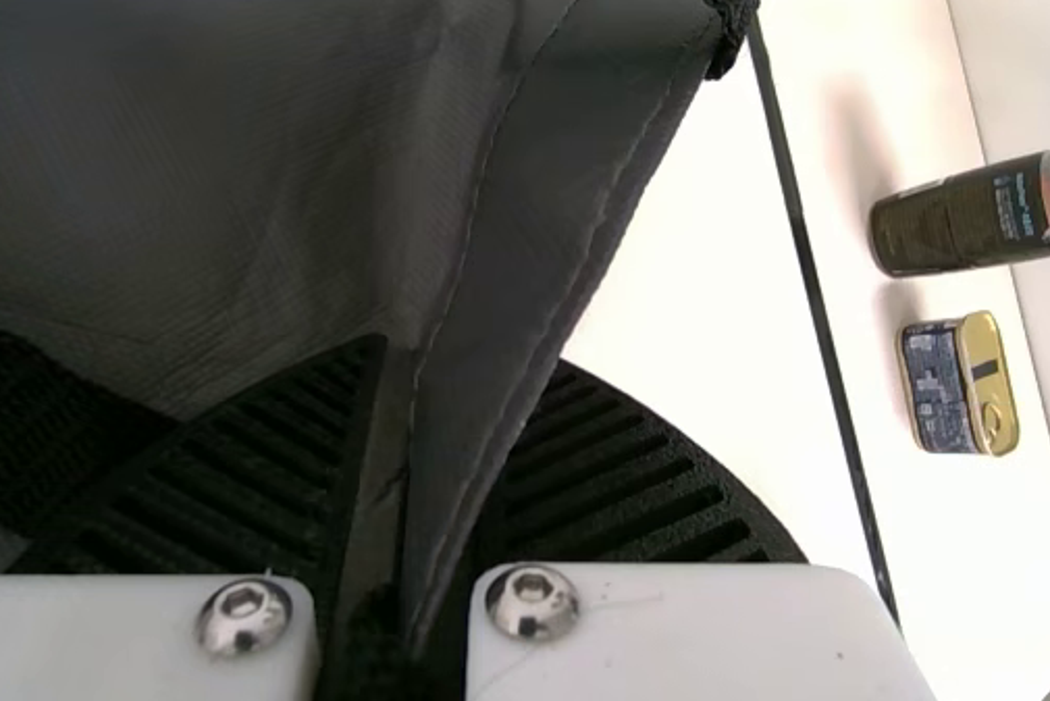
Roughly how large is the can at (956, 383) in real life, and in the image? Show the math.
Real size ≈ 9.0 cm
Edge pixels: (945, 320), (969, 451)
Size in the image = √((969 - 945)² + (451 - 320)²) = 133 px
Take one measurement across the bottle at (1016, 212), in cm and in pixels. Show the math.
Real size ≈ 6.2 cm
Edge pixels: (1007, 163), (1025, 259)
Size in the image = √((1025 - 1007)² + (259 - 163)²) = 98 px
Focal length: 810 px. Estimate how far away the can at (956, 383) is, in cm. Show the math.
Depth = focal length · real size / size in the image = 810 · 9.0 / 133 = 54.8 cm
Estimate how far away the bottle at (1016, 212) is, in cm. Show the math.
Depth = focal length · real size / size in the image = 810 · 6.2 / 98 = 51.2 cm
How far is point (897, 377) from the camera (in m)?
0.573
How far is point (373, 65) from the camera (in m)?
0.212
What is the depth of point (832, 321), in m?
0.539
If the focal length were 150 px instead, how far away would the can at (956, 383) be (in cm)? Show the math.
Depth = focal length · real size / size in the image = 150 · 9.0 / 133 = 10.2 cm
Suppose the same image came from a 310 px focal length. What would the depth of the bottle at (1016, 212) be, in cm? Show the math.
Depth = focal length · real size / size in the image = 310 · 6.2 / 98 = 19.6 cm
